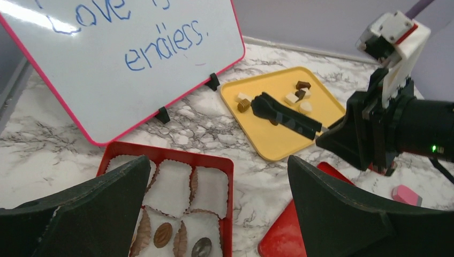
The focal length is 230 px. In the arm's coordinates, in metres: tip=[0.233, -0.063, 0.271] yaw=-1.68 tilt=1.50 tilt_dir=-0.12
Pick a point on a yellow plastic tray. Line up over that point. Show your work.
Yellow plastic tray: pixel (276, 141)
Where the gripper would land: (182, 238)
Gap right in the picture ≈ 0.182 m
Gap up in the picture ≈ 0.206 m
Picture right, in the arm's axes = (cos(yaw), sin(yaw)) = (cos(-1.68), sin(-1.68)) = (-0.109, -0.994)
Picture up, in the arm's axes = (-sin(yaw), cos(yaw)) = (0.994, -0.109)
Move = gap right · picture right + gap up · picture up = 0.182 · (-0.109, -0.994) + 0.206 · (0.994, -0.109) = (0.185, -0.203) m
Target = tip + move = (0.233, -0.063) + (0.185, -0.203) = (0.418, -0.266) m
Distance to move = √(0.185² + (-0.203)²) = 0.275 m
Already lined up (within 0.02 m)? 0.275 ≥ 0.02, so no
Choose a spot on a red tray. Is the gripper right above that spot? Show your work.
Red tray: pixel (119, 148)
Where the gripper would land: (182, 238)
Gap right in the picture ≈ -0.117 m
Gap up in the picture ≈ 0.122 m
Picture right, in the arm's axes = (cos(yaw), sin(yaw)) = (cos(-1.68), sin(-1.68)) = (-0.109, -0.994)
Picture up, in the arm's axes = (-sin(yaw), cos(yaw)) = (0.994, -0.109)
Move = gap right · picture right + gap up · picture up = -0.117 · (-0.109, -0.994) + 0.122 · (0.994, -0.109) = (0.134, 0.103) m
Target = tip + move = (0.233, -0.063) + (0.134, 0.103) = (0.367, 0.040) m
Distance to move = √(0.134² + 0.103²) = 0.169 m
Lined up (within 0.02 m)? 0.169 ≥ 0.02, so no
